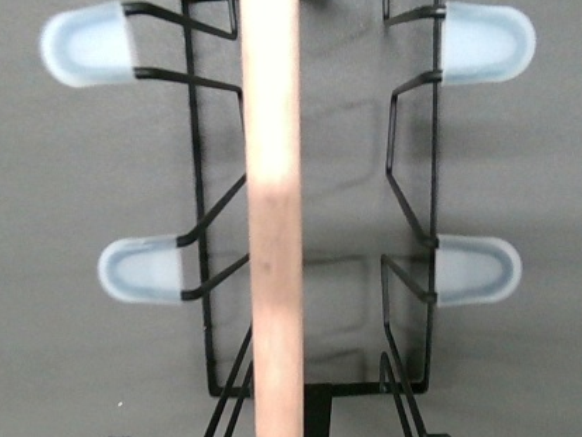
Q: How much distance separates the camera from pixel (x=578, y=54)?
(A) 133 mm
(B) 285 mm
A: B
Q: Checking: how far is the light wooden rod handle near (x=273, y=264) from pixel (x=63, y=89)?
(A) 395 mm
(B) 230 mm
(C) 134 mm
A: B
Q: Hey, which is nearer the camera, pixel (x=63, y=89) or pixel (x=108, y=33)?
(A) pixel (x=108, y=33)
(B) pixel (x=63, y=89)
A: A
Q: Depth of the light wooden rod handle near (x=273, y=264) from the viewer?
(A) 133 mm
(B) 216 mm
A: A
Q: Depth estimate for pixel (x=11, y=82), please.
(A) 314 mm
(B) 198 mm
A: A
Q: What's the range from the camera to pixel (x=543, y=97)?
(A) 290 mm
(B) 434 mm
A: A
